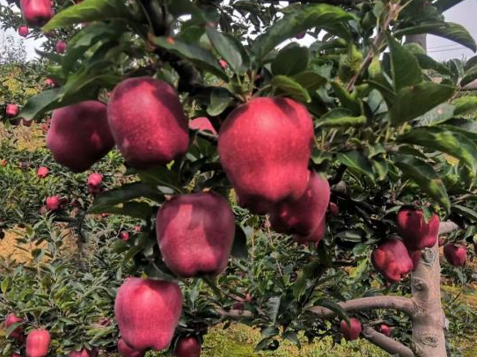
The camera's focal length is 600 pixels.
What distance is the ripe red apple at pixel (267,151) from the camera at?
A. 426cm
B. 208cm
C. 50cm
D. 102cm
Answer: C
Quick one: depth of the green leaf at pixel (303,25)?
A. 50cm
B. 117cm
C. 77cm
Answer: A
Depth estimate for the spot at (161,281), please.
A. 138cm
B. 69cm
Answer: B
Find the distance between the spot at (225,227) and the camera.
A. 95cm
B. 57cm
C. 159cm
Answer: B
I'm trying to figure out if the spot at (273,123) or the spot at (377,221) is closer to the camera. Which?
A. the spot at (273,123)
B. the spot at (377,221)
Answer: A
